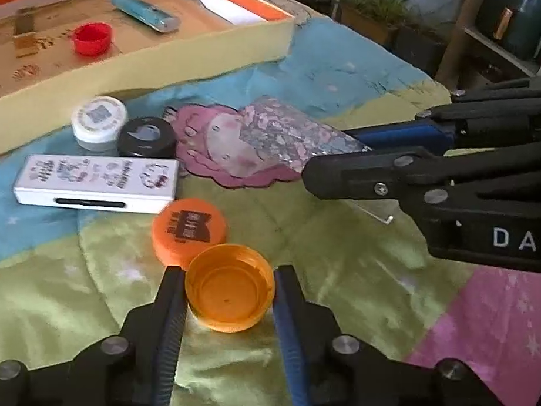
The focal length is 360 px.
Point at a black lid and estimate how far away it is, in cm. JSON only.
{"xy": [146, 137], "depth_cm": 17.3}
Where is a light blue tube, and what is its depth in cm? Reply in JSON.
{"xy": [145, 9], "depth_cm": 27.5}
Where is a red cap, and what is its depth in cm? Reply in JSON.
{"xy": [92, 39], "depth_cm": 25.0}
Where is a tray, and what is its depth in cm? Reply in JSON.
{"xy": [95, 79], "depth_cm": 18.0}
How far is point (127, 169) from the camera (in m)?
0.158
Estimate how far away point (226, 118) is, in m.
0.204
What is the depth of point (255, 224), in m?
0.157
